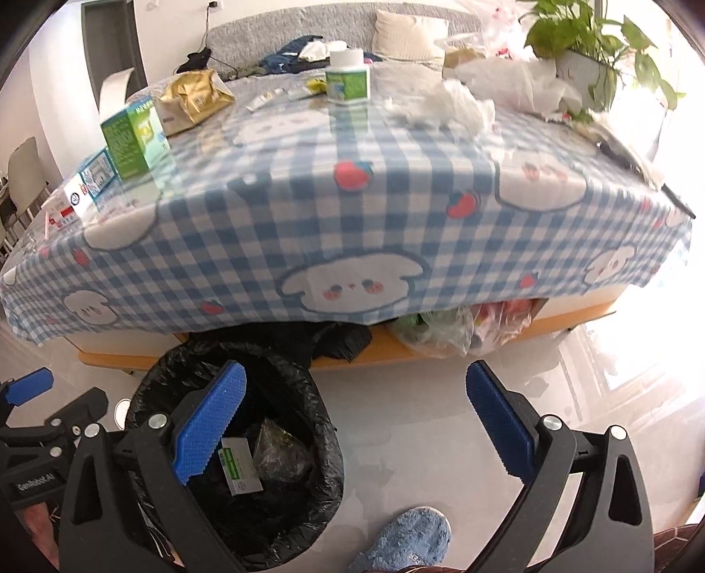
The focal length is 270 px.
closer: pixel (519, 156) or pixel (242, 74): pixel (519, 156)
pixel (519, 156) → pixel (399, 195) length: 11.7 cm
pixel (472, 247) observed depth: 21.0 cm
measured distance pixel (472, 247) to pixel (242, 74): 160.9 cm
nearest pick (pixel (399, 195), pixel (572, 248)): pixel (399, 195)
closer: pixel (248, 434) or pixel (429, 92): pixel (429, 92)
